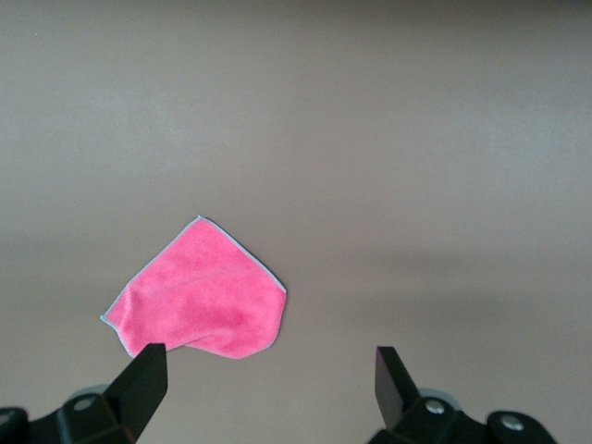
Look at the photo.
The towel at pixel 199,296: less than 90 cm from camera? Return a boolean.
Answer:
True
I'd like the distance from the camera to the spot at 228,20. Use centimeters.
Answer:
50.3 cm.
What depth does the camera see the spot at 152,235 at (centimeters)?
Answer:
54.6 cm.
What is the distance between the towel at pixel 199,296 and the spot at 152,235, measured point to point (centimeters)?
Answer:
11.8 cm.
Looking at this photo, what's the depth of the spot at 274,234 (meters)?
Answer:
0.545 m.
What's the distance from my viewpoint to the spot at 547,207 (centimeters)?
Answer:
53.3 cm.
